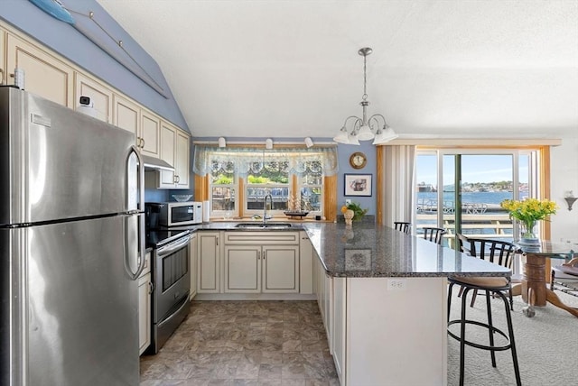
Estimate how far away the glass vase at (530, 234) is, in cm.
301.6
